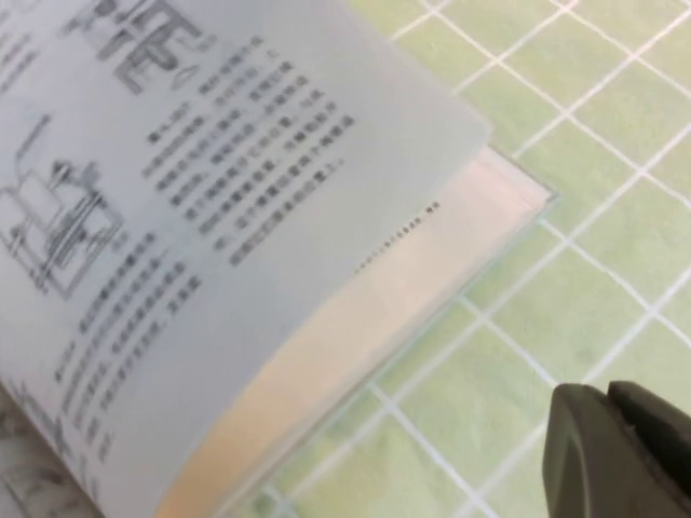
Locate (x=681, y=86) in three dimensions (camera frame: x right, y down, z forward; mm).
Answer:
(170, -91, 328)

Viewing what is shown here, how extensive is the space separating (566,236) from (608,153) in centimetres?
5.3

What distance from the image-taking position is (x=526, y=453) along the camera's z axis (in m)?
0.24

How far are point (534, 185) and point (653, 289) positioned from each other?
68 millimetres

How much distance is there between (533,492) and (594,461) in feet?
0.55

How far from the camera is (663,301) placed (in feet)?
0.90

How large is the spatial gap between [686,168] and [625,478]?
0.878 feet

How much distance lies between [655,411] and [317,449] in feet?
0.53

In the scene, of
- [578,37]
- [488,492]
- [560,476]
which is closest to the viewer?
[560,476]

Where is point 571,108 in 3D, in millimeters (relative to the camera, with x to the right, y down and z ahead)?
(113, -79, 323)

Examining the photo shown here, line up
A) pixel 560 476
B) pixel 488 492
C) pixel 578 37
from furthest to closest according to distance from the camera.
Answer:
pixel 578 37, pixel 488 492, pixel 560 476

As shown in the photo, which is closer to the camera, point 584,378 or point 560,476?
point 560,476

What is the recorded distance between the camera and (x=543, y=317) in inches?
10.63

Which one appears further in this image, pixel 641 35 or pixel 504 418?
pixel 641 35

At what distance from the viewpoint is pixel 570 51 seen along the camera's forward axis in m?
0.34

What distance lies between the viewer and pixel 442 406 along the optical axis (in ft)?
0.82

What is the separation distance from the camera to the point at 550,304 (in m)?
0.27

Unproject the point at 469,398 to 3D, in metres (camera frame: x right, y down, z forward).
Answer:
(0.049, 0.051, 0.252)

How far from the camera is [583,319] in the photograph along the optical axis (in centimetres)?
26.9

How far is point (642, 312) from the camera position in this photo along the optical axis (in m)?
0.27

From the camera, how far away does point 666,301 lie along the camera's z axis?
0.898 feet

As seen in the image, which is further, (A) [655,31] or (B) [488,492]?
(A) [655,31]
